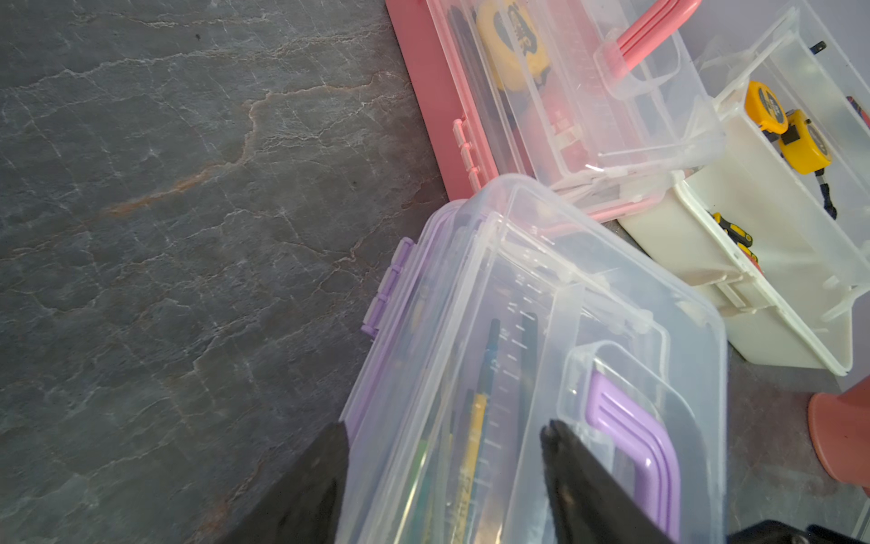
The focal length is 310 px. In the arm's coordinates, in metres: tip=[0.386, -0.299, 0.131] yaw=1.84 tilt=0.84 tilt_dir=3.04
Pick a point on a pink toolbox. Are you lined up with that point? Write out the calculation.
Pink toolbox: pixel (560, 89)
Where the gripper would land if it went straight down: (371, 403)
Error right in the picture ≈ 0.071 m
Error up in the picture ≈ 0.156 m
Picture right, in the arm's axes = (cos(yaw), sin(yaw)) = (cos(1.84), sin(1.84)) = (-0.266, 0.964)
Picture up, in the arm's axes = (-sin(yaw), cos(yaw)) = (-0.964, -0.266)
Move = error right * picture right + error up * picture up = 0.071 * (-0.266, 0.964) + 0.156 * (-0.964, -0.266) = (-0.169, 0.027) m
Goal = tip + move = (0.386, -0.299) + (-0.169, 0.027) = (0.217, -0.272) m
Distance to move = sqrt((-0.169)^2 + 0.027^2) = 0.171 m
Lined up (within 0.02 m)? 0.171 >= 0.02, so no
